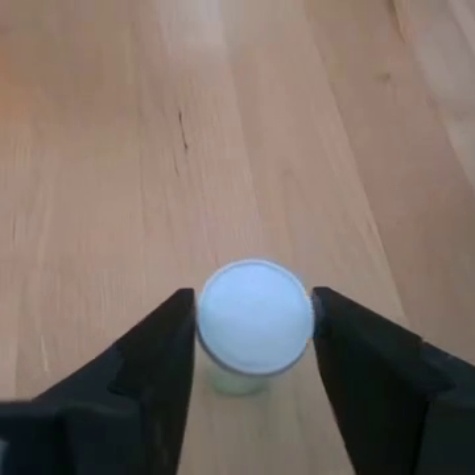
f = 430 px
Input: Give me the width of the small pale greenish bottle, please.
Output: 2.6 cm
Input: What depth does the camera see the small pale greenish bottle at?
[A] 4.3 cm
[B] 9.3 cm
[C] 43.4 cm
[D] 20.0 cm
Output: B
